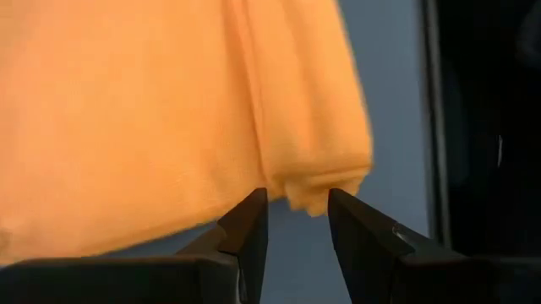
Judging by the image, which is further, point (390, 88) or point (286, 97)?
point (390, 88)

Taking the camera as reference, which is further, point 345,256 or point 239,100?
point 239,100

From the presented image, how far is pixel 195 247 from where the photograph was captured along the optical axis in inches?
2.45

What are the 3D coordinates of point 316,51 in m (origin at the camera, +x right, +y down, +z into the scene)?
(0.019, -0.045, 0.119)

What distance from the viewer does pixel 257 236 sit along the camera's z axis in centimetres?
7.8

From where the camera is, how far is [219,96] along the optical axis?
0.426ft

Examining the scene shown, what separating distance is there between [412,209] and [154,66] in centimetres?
17.0

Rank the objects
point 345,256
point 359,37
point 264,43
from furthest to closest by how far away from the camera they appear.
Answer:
point 359,37, point 264,43, point 345,256

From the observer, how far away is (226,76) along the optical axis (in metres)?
0.130

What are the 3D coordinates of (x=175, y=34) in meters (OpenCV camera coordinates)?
(-0.046, -0.057, 0.130)

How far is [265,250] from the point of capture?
3.65 inches

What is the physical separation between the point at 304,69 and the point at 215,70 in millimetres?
42

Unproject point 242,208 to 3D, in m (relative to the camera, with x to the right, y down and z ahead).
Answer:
(-0.010, 0.017, 0.086)

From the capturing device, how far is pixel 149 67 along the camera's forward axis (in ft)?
0.415

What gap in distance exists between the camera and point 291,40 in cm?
12.1

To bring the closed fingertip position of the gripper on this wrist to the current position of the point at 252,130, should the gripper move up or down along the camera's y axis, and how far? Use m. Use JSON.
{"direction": "up", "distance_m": 0.030}

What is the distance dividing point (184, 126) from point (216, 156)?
2.1cm

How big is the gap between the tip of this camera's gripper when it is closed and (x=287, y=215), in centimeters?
3.8

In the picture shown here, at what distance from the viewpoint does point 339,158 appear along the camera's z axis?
0.368 ft

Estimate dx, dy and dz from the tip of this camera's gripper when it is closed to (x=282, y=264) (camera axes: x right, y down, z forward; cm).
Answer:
(-0.5, 3.9, 3.4)

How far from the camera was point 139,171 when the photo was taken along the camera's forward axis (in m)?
0.122

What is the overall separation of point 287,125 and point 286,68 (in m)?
0.026

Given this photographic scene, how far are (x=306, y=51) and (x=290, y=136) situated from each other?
0.039 m

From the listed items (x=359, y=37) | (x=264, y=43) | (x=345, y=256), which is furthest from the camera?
(x=359, y=37)

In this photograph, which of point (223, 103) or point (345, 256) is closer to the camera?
point (345, 256)

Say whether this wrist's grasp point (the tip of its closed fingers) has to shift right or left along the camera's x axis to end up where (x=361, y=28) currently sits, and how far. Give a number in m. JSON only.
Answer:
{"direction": "right", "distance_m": 0.047}

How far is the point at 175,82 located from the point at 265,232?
0.270 ft
